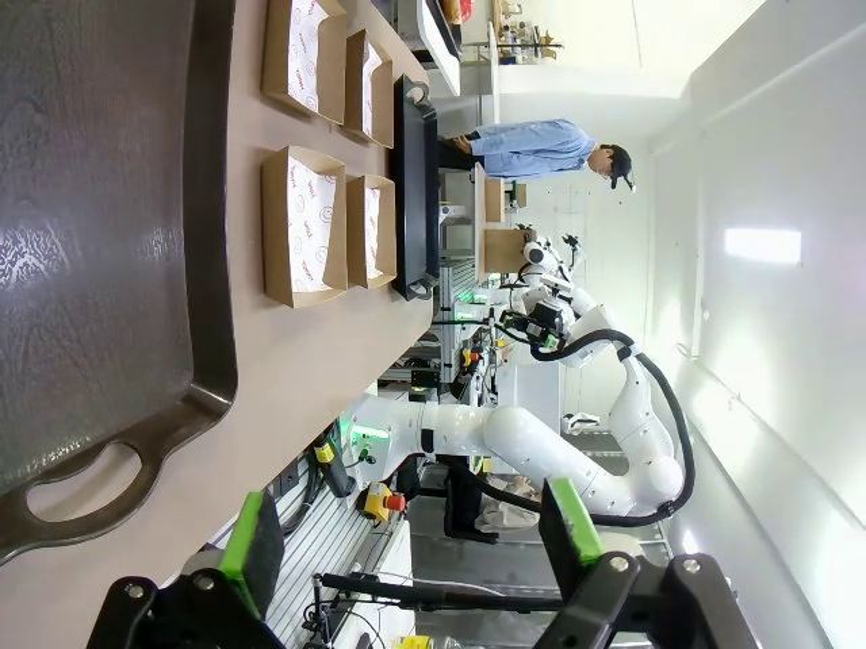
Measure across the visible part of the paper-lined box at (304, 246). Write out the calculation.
Real size ≈ 15.7 cm
Endpoints: (303, 147), (305, 306)
Size in pixels = √((305 − 303)² + (306 − 147)²) = 159 px
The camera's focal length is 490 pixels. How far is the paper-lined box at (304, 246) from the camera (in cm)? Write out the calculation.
Distance from the camera = focal length × real size ÷ size in pixels = 490 × 15.7 ÷ 159 = 48.4 cm
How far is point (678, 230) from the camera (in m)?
4.253
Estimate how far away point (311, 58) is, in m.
0.475
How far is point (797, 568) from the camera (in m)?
1.894
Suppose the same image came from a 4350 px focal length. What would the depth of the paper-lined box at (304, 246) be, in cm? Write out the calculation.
Distance from the camera = focal length × real size ÷ size in pixels = 4350 × 15.7 ÷ 159 = 429.5 cm
